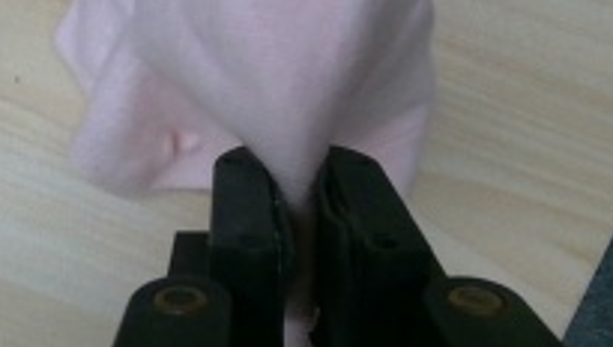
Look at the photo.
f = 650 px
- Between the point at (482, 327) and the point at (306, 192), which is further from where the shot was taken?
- The point at (306, 192).
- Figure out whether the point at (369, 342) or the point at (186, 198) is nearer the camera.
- The point at (369, 342).
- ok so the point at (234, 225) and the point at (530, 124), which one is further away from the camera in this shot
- The point at (530, 124).
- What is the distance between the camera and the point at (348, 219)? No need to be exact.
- 0.09m.
